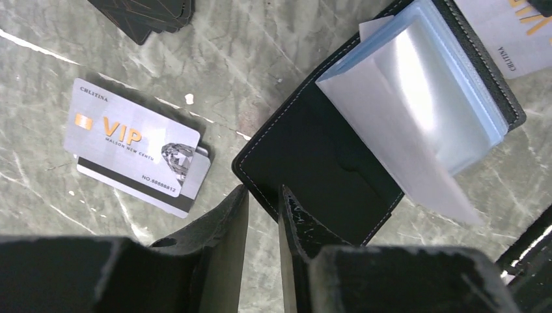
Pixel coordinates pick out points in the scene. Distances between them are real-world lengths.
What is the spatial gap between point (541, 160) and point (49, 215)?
367mm

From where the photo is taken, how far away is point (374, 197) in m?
0.179

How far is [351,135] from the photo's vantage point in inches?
6.75

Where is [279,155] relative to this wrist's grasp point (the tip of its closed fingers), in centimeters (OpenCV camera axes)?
(0.9, -1.9, 1.3)

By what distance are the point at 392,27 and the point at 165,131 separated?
0.482 feet

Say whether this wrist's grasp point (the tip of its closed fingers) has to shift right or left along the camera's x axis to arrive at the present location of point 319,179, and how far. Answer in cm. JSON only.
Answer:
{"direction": "right", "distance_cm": 3.3}

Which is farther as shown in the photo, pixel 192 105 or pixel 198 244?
pixel 192 105

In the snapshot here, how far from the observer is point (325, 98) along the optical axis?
0.545 ft

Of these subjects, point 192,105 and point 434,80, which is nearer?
point 434,80

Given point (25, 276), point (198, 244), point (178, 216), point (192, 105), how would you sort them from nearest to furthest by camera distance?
point (25, 276) < point (198, 244) < point (192, 105) < point (178, 216)

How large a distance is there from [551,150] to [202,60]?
0.753 feet

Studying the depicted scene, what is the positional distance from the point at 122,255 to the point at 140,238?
0.225m

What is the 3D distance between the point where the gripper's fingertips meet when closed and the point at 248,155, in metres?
0.022

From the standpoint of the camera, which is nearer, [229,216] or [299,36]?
[229,216]

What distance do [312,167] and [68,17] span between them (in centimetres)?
17.6

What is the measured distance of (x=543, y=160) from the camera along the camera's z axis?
0.182 meters

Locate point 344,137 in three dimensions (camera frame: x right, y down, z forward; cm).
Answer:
(4.2, -1.2, 17.1)

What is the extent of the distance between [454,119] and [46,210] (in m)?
0.302

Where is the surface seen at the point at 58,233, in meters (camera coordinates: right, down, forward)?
(-0.184, 0.063, 0.236)

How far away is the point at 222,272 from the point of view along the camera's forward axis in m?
0.080

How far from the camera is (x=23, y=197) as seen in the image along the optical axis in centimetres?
22.5

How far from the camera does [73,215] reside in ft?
0.747

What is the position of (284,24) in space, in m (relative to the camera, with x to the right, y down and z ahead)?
(0.006, -0.078, 0.164)

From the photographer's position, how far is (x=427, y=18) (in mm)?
138

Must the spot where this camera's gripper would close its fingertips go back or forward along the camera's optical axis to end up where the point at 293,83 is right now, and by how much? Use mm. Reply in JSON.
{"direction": "forward", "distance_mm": 27}

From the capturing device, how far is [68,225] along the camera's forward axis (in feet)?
0.761

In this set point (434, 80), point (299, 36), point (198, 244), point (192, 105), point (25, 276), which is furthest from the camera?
point (192, 105)
